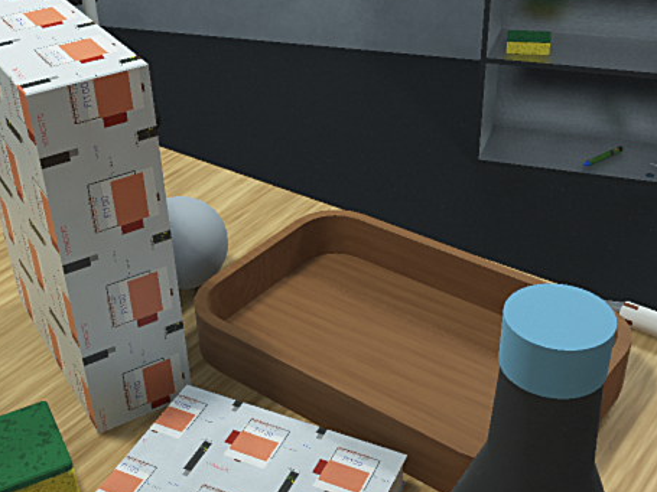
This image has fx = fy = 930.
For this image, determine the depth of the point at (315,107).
111.1 inches
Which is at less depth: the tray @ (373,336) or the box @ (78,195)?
the box
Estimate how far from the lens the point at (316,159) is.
100.0 inches
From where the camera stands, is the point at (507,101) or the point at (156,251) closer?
the point at (156,251)
